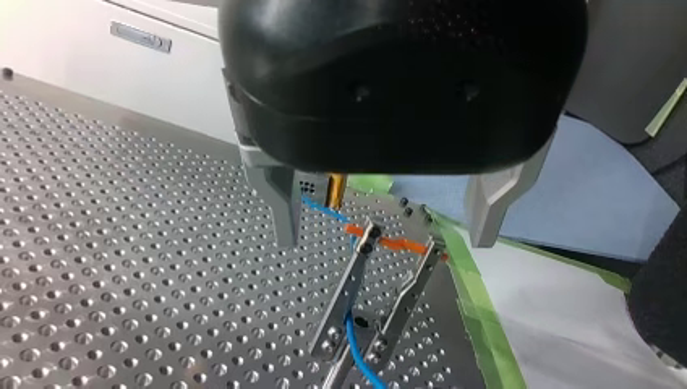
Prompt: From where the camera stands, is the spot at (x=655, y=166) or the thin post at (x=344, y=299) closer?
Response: The thin post at (x=344, y=299).

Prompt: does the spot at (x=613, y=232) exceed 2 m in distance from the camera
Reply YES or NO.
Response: NO.

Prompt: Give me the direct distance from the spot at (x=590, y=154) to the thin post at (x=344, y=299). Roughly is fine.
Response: 0.97 m.

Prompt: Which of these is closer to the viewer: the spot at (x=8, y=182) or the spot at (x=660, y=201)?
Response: The spot at (x=8, y=182).

